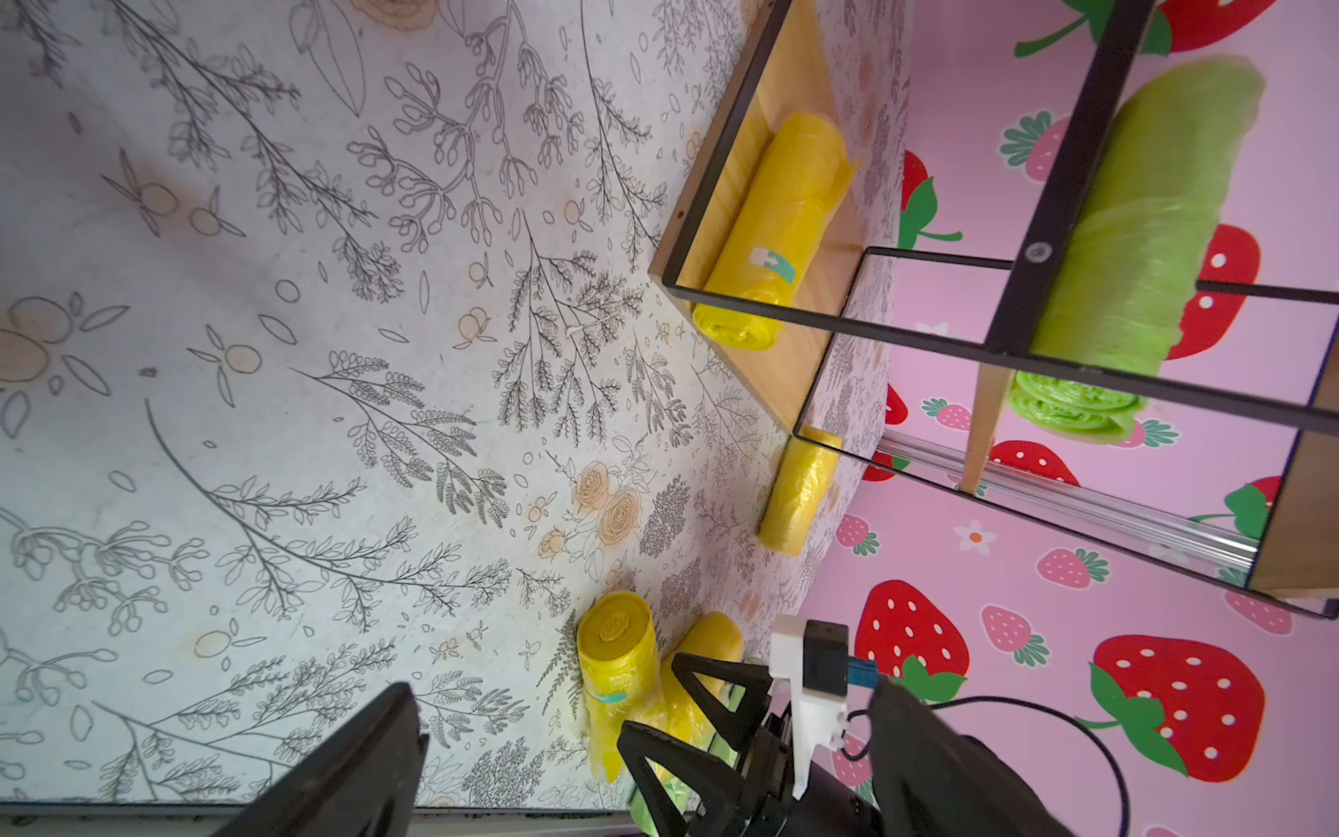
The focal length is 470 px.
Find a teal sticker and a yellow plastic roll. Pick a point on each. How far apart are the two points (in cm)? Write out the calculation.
Teal sticker: at (764, 257), depth: about 26.1 cm
Yellow plastic roll: at (806, 469), depth: about 48.2 cm
Gap across the image: about 15.8 cm
Depth gap = 48.2 - 26.1 = 22.1 cm
Straight-line distance = sqrt(gap across the image^2 + depth gap^2) = sqrt(15.8^2 + 22.1^2) = 27.2 cm
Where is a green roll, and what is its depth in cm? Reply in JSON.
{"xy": [1123, 291], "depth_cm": 19.6}
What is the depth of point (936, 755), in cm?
7.5
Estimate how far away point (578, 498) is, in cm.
26.8
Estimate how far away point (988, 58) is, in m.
0.447
